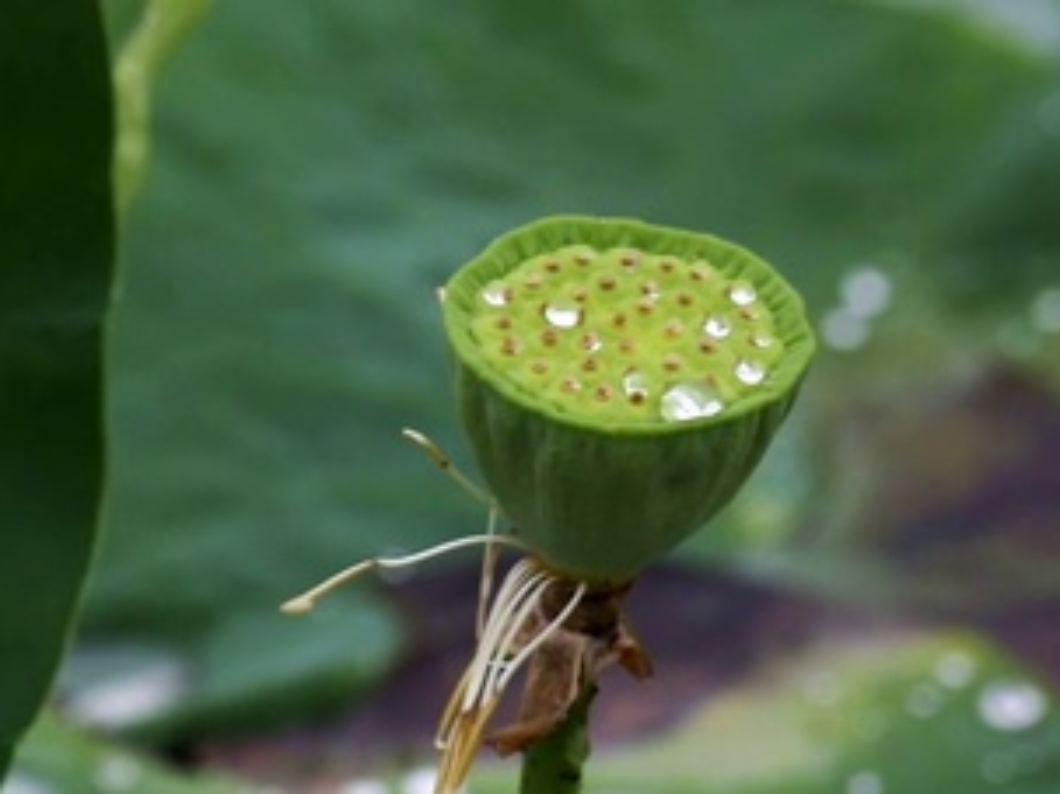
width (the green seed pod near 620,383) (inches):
2.6
